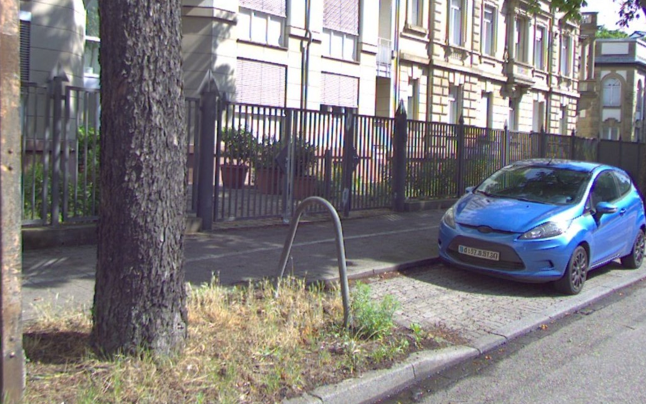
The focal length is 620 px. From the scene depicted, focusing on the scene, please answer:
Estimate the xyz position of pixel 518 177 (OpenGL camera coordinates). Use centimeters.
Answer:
(294, 37, -984)

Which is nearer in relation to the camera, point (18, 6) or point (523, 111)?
point (18, 6)

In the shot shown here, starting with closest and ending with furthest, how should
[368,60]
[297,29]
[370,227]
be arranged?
[370,227] → [297,29] → [368,60]

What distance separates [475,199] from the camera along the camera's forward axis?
814cm

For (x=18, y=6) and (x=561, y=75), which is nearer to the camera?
(x=18, y=6)

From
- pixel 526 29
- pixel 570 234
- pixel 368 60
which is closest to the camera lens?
pixel 570 234

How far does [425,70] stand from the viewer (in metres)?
25.1

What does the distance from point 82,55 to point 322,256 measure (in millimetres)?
10827

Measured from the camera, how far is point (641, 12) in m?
12.5

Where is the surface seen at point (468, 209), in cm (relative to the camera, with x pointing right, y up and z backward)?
(175, -8, -784)

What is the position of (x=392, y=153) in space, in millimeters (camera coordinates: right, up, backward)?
(1450, 998, -13330)

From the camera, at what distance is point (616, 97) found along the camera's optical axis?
4739 centimetres

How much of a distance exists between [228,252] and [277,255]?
613 millimetres

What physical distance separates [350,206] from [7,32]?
1082 cm

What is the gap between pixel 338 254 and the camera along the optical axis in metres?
8.19

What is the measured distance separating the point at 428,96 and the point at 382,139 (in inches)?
516

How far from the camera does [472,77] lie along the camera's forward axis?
2772 cm

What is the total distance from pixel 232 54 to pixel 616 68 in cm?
3841

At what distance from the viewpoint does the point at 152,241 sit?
26.9 ft

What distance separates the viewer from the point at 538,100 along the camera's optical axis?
35.2 meters

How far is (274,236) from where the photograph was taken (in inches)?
360

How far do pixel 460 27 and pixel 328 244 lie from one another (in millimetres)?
20900
